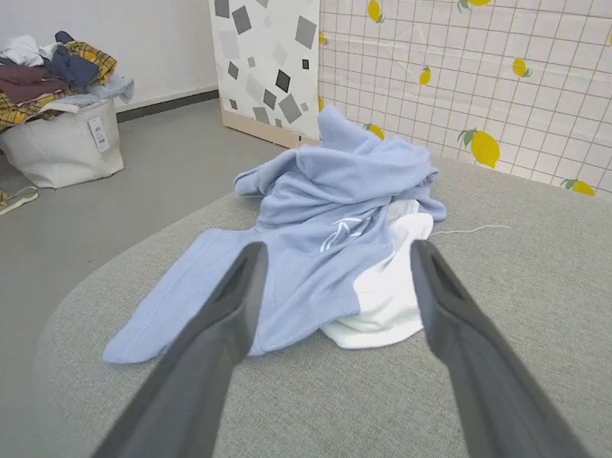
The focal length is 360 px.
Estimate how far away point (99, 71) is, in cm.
108.1
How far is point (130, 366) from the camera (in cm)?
24.9
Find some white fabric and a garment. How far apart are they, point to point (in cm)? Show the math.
White fabric: at (49, 146), depth ≈ 108.4 cm
Garment: at (330, 183), depth ≈ 28.9 cm
Difference across the image ≈ 88.0 cm
Depth difference = 108.4 - 28.9 = 79.5 cm
Straight-line distance = √(difference across the image² + depth difference²) = √(88.0² + 79.5²) = 118.6 cm
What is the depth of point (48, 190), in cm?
119.9
